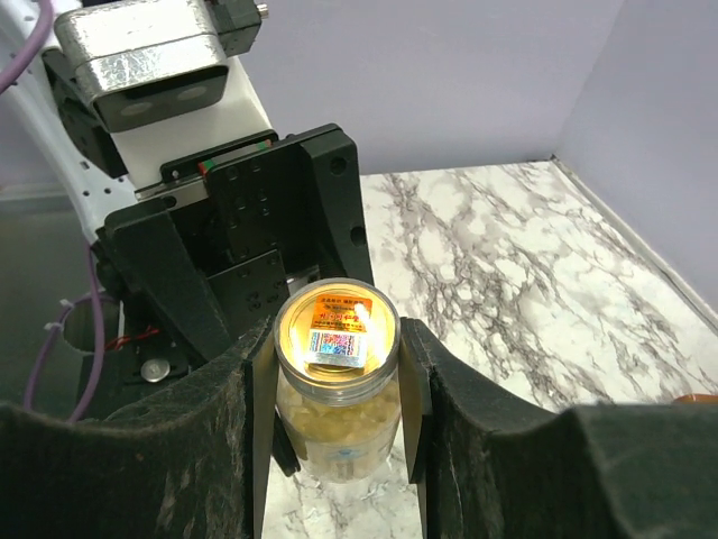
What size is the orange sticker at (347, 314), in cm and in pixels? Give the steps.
Physical span ≈ 1.7 cm
Edges: (315, 311), (367, 316)
Span in pixels = √((367 − 315)² + (316 − 311)²) = 52 px
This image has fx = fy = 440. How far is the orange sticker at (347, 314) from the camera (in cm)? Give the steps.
Distance = focal length × physical span / span in pixels = 440 × 1.7 / 52 = 14.4 cm
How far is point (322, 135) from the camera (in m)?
0.183
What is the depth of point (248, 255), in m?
0.203
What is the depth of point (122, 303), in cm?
51.7
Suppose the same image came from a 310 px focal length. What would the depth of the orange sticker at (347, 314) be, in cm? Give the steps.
Distance = focal length × physical span / span in pixels = 310 × 1.7 / 52 = 10.1 cm
